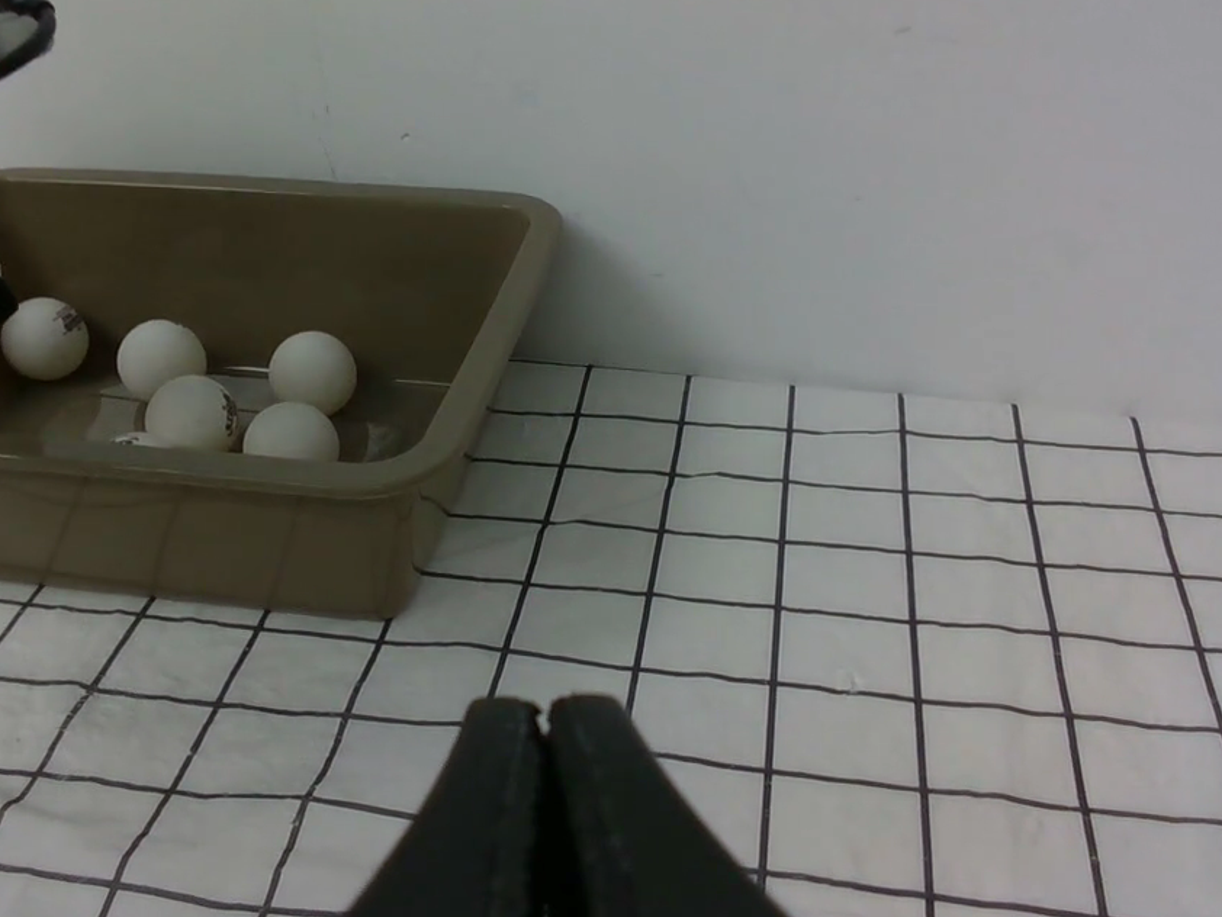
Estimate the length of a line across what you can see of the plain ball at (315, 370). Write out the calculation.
True span ≈ 3.9 cm
Endpoints: (273, 356), (356, 384)
Span in pixels = √((356 - 273)² + (384 - 356)²) = 88 px
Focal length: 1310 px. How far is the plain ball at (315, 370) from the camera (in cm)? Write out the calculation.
Depth = focal length × true span / span in pixels = 1310 × 3.9 / 88 = 58.1 cm
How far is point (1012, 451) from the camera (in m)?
0.57
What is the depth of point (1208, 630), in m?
0.47
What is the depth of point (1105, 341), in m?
0.57
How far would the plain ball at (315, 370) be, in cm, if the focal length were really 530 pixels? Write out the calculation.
Depth = focal length × true span / span in pixels = 530 × 3.9 / 88 = 23.5 cm
